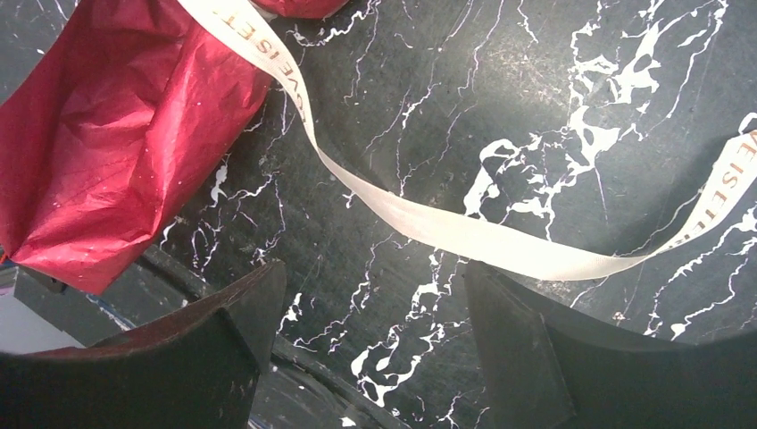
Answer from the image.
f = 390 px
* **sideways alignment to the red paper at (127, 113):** Left by 5.2 inches
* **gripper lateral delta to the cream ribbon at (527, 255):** Right by 3.9 inches
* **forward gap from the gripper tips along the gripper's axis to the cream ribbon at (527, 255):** 2.1 inches
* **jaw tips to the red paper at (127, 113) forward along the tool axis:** 4.0 inches
